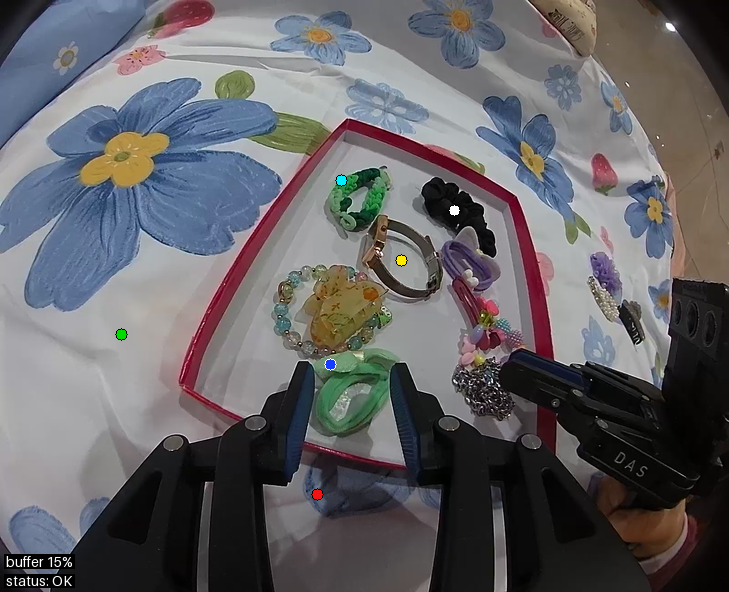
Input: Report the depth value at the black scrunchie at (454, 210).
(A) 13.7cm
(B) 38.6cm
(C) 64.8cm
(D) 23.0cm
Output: D
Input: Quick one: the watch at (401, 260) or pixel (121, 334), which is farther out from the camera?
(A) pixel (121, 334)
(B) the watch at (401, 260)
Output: B
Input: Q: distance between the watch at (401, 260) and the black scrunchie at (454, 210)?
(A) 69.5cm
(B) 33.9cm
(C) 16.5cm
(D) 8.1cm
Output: D
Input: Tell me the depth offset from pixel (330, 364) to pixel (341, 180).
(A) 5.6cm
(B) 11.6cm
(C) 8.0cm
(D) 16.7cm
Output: C
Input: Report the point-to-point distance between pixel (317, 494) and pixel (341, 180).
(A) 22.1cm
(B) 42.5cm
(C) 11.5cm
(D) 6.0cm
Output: A
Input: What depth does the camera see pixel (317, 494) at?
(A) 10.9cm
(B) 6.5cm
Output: A
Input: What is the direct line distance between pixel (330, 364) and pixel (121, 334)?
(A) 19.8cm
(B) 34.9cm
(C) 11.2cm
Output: C
